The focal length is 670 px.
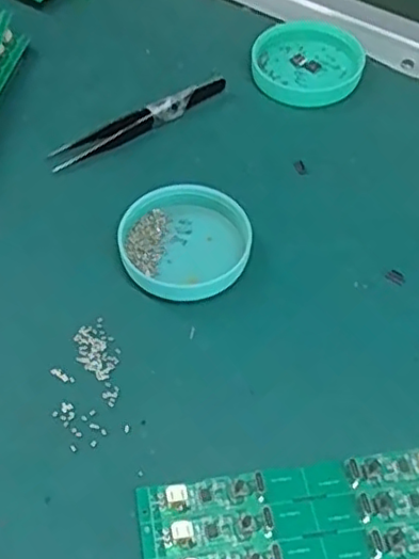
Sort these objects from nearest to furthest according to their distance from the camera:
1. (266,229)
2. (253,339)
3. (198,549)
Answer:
1. (198,549)
2. (253,339)
3. (266,229)

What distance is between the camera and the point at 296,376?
0.31 meters

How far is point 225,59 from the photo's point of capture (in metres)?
0.44

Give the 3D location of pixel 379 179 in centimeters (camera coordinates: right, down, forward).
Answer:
(9.3, -5.5, 37.8)

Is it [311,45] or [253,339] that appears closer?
[253,339]

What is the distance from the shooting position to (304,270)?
0.34 metres

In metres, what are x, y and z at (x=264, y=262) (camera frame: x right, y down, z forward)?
(0.027, -0.008, 0.338)

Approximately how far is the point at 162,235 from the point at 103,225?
31 mm

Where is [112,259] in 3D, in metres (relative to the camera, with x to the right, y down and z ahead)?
(-0.049, -0.010, 0.333)

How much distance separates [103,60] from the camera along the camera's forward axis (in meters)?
0.44

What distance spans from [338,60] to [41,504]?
324 millimetres

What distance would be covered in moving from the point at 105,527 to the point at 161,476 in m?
0.03

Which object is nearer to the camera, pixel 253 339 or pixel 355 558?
pixel 355 558

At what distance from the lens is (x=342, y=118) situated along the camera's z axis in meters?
0.41

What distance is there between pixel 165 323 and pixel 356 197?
130 millimetres

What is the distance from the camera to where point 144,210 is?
13.66 inches

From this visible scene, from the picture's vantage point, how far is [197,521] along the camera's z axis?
10.31 inches

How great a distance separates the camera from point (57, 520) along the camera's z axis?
26.5 cm

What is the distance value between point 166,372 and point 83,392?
3.9cm

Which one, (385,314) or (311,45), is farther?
(311,45)

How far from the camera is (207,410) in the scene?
0.29 meters

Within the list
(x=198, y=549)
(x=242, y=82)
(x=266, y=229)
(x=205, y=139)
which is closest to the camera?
(x=198, y=549)

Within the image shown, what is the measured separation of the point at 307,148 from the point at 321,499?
0.20 meters
